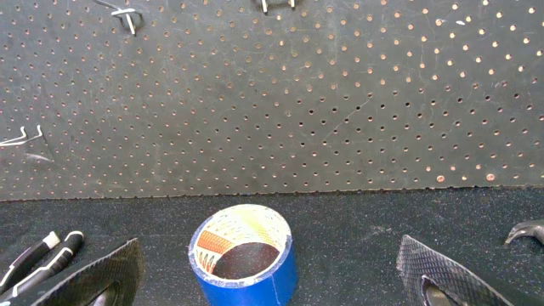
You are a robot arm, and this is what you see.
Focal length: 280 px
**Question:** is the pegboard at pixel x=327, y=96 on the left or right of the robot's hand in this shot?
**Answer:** Right.

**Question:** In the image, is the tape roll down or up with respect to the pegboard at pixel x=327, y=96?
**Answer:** Down.

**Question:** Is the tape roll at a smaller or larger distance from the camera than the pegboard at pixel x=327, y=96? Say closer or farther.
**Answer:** Closer.

